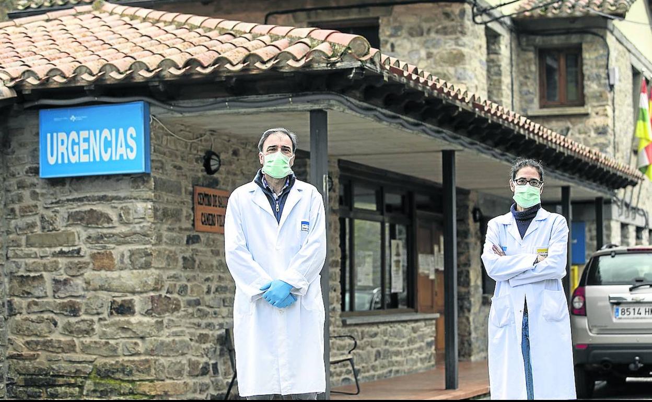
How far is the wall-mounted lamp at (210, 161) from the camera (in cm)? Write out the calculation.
Endpoints: (210, 149), (210, 175)
Actual span: about 24.2 cm
Apparent span = 175 - 149 = 26 px
Focal length: about 1110 px
Depth = focal length * actual span / apparent span = 1110 * 24.2 / 26 = 1033.2 cm
